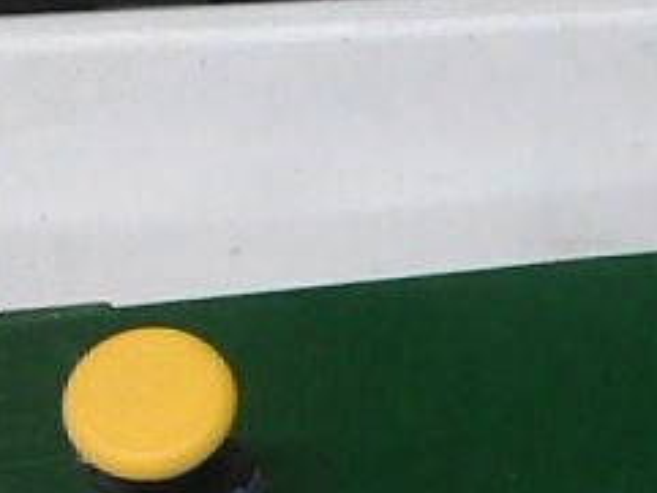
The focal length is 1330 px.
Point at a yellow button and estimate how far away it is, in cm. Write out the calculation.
Location: (148, 404)
Endpoints: (64, 404), (235, 404)
Size in the image = 235 - 64 = 171 px
Actual size ≈ 3.7 cm
Distance = focal length * actual size / size in the image = 1330 * 3.7 / 171 = 28.8 cm
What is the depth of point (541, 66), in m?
0.540
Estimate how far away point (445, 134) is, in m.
0.520
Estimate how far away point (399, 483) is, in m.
0.377
